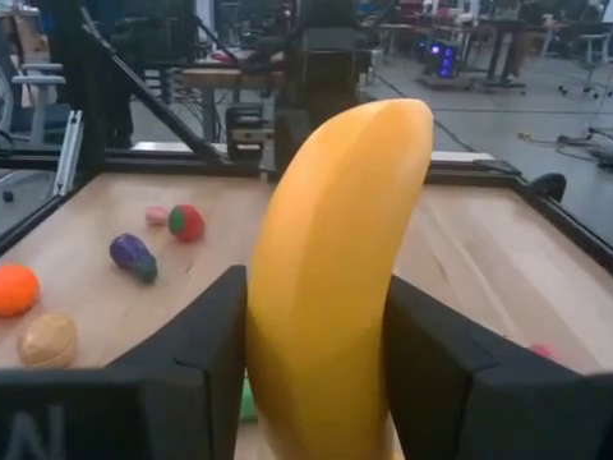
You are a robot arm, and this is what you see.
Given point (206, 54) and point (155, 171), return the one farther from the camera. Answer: point (206, 54)
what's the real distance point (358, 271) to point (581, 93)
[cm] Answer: 570.4 centimetres
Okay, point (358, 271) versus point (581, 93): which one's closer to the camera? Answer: point (358, 271)
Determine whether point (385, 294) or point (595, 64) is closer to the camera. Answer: point (385, 294)
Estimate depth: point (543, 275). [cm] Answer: 50.6 centimetres
